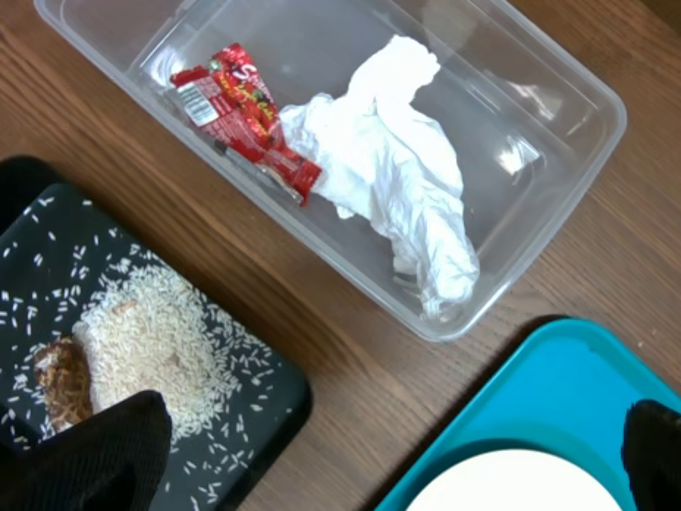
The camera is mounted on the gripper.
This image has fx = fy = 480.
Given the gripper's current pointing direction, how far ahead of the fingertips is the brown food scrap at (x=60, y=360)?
About 7.4 in.

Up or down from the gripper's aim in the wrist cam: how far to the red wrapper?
Approximately 0.5 in up.

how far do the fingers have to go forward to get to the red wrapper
Something like 11.3 in.

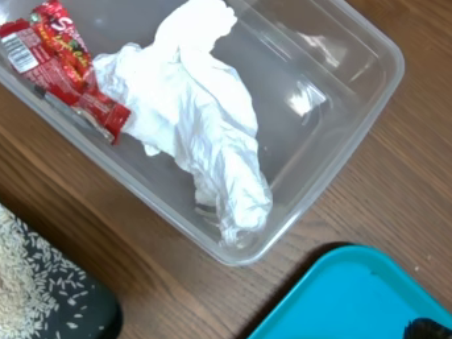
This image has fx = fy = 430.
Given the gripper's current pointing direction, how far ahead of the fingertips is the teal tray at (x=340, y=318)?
About 8.3 in.

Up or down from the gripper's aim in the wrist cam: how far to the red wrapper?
Approximately 0.9 in up.

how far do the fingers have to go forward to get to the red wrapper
Something like 11.5 in.

